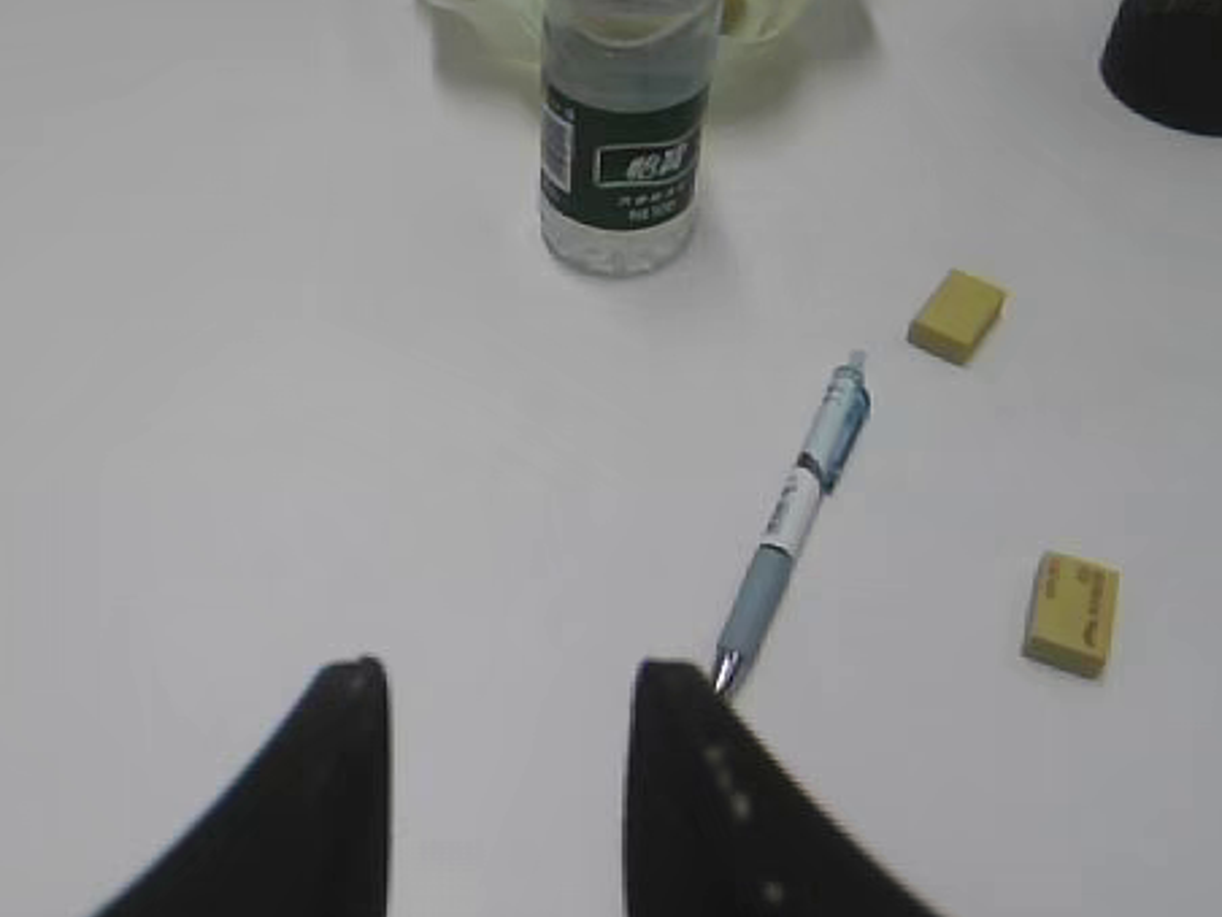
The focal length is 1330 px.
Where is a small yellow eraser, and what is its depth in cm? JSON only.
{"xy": [1074, 604], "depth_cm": 38.9}
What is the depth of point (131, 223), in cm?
53.0
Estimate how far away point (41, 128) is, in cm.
57.3
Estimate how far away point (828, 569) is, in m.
0.412
